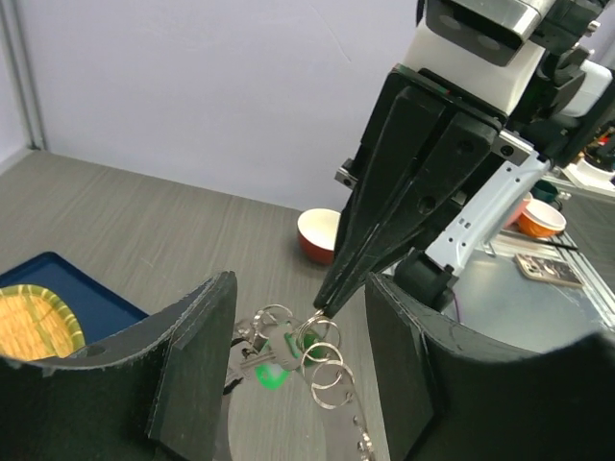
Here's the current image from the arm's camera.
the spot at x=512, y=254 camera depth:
34.4 inches.
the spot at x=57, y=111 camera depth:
29.8 inches.
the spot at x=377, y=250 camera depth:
7.7 inches.
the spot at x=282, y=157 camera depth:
31.4 inches.
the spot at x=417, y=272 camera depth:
21.2 inches.
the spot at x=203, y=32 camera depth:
25.7 inches.
